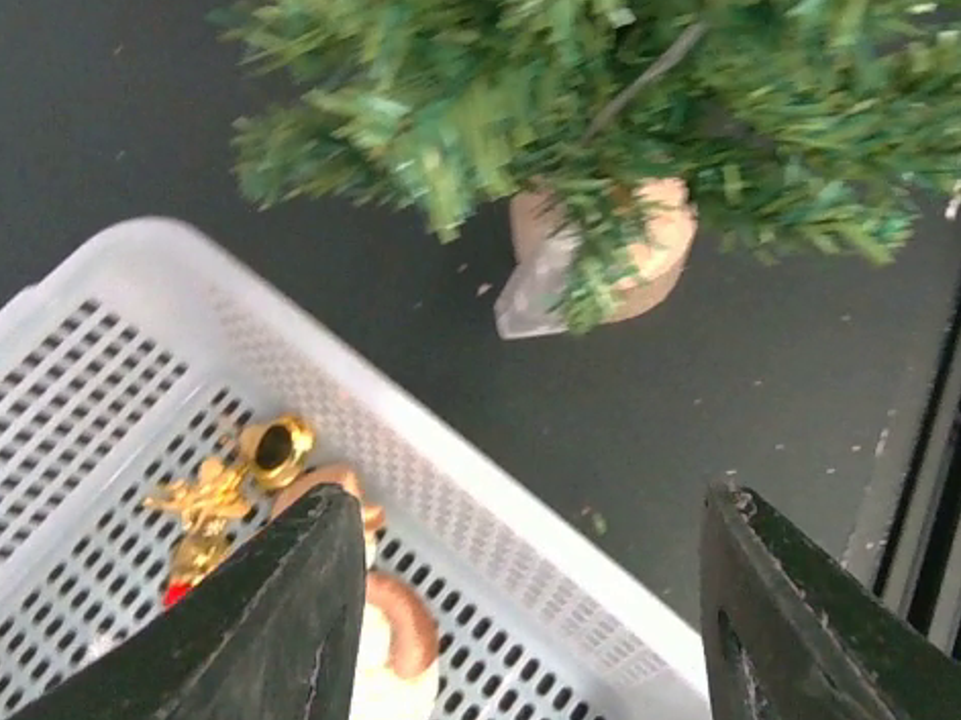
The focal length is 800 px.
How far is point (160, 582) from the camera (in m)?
0.387
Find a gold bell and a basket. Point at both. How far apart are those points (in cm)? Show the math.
Gold bell: at (276, 447), depth ~ 39.6 cm
Basket: at (117, 376), depth ~ 38.5 cm
Gap in the image plane ~ 8.3 cm
Depth gap = 39.6 - 38.5 = 1.1 cm
Straight-line distance = sqrt(gap in the image plane**2 + depth gap**2) = sqrt(8.3**2 + 1.1**2) = 8.4 cm
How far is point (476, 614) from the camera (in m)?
0.378
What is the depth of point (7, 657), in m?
0.376
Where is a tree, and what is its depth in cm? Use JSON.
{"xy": [725, 15], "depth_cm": 19.5}
